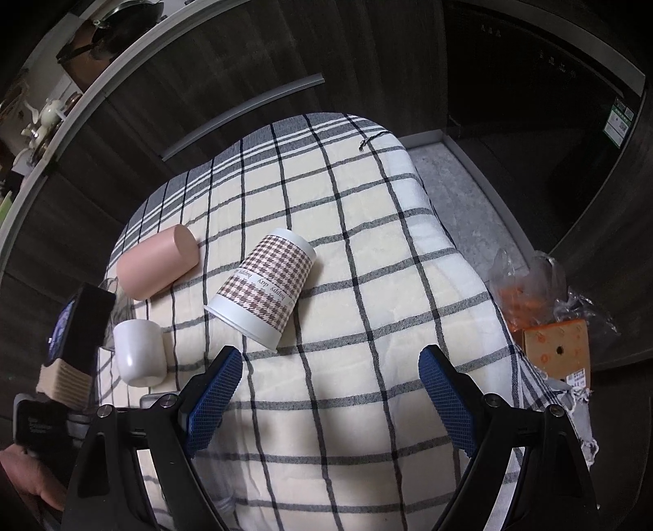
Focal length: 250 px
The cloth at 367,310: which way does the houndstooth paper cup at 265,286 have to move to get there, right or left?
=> right
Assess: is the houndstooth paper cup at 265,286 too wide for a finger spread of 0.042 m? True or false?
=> True.
